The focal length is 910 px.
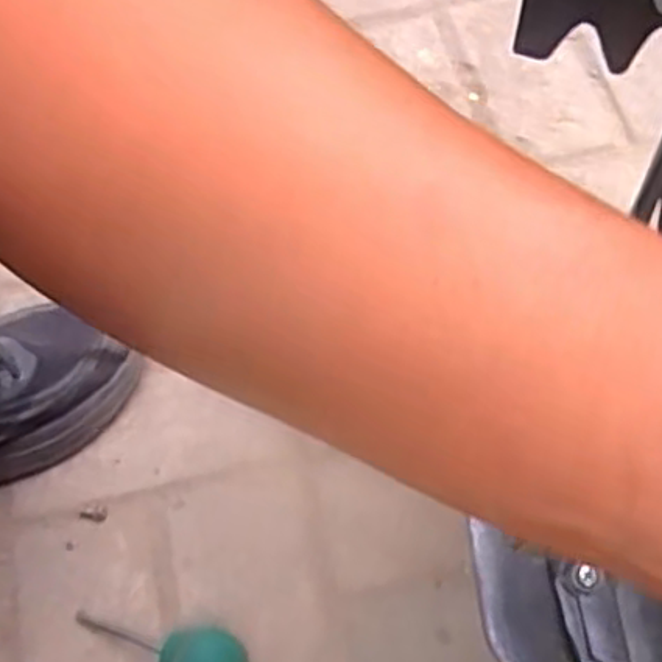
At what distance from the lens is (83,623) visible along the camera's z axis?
0.55 metres

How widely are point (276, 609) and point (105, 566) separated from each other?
4.48 inches

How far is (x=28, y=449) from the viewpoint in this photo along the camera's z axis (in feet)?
1.97

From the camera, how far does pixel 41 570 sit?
0.58 metres

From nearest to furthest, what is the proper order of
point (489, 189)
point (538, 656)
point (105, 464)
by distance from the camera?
point (489, 189) < point (538, 656) < point (105, 464)

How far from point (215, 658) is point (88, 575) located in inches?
4.53

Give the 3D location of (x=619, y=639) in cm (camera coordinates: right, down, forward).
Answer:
(9.4, 10.0, 28.3)

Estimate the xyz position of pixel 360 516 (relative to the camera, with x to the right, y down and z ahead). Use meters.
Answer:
(0.019, 0.119, 0.572)

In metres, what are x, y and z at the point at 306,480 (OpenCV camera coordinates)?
(-0.016, 0.098, 0.585)

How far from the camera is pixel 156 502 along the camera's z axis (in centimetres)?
59.1

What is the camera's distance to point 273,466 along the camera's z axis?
592mm

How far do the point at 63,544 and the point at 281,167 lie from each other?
47.4 cm

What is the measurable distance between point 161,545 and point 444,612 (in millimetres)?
186

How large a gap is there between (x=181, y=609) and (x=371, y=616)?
12.0cm

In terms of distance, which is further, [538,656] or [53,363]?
[53,363]

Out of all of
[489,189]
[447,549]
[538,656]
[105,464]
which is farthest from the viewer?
[105,464]

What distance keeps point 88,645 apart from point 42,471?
0.13 m

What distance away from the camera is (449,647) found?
0.53m

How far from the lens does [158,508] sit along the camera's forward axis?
1.935 feet

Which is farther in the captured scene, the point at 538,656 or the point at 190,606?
the point at 190,606

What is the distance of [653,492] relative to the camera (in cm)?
13.8

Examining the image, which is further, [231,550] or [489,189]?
[231,550]

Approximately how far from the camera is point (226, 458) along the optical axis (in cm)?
60.1
